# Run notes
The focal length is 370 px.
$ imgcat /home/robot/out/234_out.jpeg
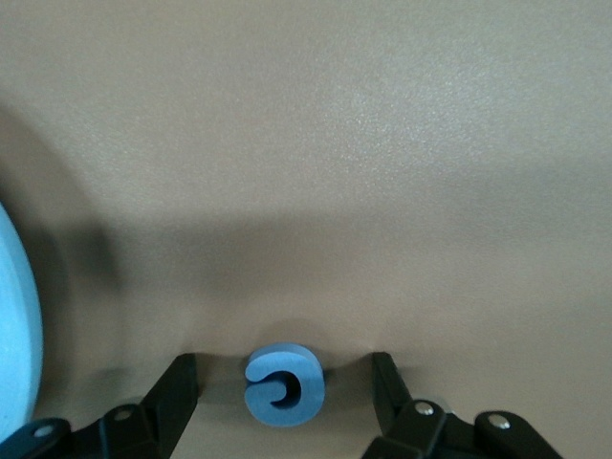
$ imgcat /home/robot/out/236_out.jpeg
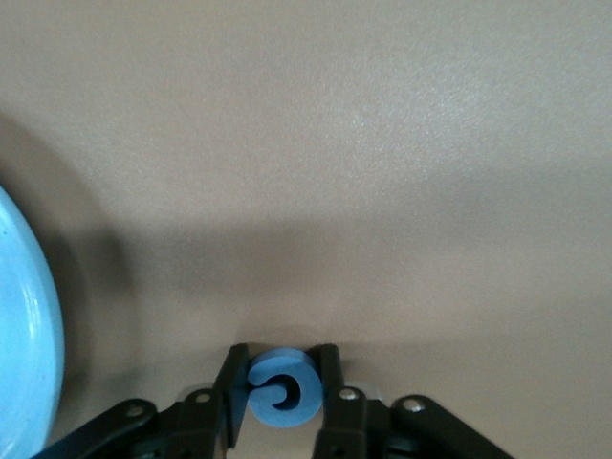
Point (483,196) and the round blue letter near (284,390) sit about 11.2 centimeters from each other.
